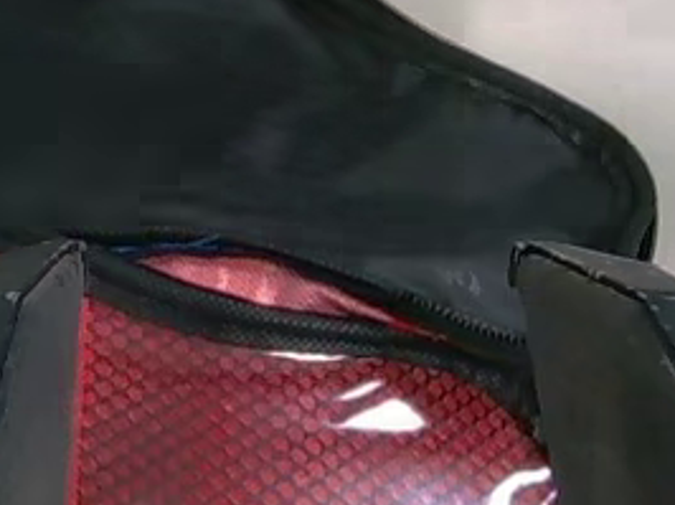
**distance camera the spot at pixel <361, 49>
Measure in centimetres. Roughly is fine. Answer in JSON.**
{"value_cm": 31}

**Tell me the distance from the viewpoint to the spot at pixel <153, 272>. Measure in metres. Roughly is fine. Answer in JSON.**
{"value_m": 0.22}

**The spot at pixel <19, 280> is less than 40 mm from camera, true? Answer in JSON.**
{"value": false}

